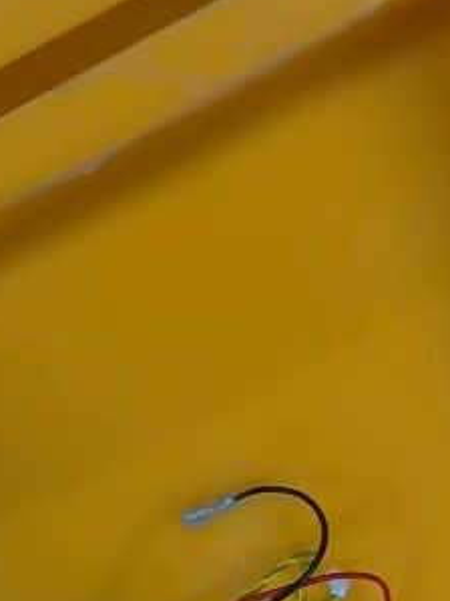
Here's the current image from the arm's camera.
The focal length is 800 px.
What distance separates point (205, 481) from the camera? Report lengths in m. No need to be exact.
0.25m
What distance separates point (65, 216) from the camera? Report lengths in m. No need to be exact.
0.23m
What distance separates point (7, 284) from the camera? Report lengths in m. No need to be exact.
0.23m
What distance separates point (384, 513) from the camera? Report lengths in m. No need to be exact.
0.25m
